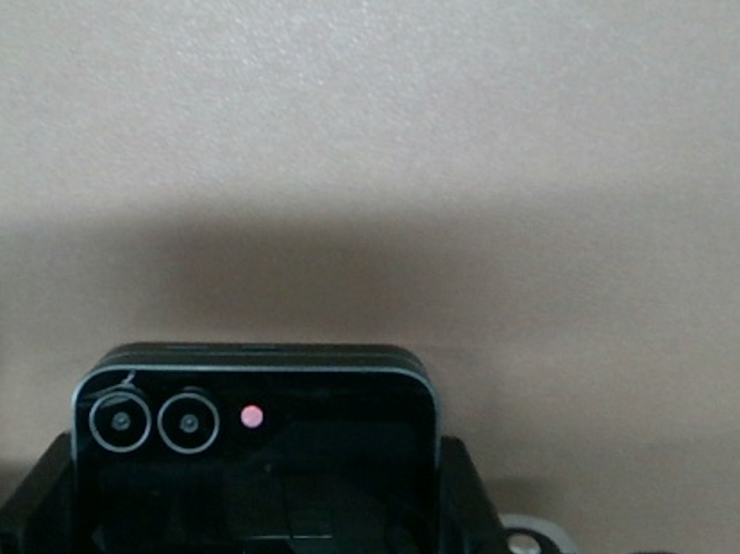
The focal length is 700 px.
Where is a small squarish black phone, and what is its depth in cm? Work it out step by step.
Position in the image: (256, 479)
Edge pixels: (77, 482), (437, 482)
Apparent size = 437 − 77 = 360 px
Physical size ≈ 6.9 cm
Distance from the camera = focal length × physical size ÷ apparent size = 700 × 6.9 ÷ 360 = 13.4 cm
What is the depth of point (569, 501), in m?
0.15
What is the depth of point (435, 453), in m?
0.13
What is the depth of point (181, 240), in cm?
14.6
